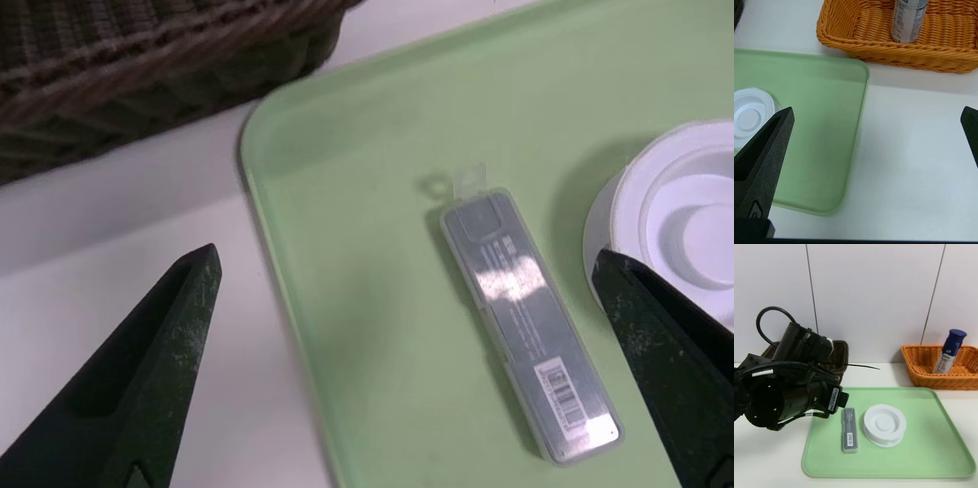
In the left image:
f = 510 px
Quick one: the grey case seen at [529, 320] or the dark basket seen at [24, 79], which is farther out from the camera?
grey case

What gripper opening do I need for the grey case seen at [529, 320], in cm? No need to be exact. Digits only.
3

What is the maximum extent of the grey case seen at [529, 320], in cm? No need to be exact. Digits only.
12

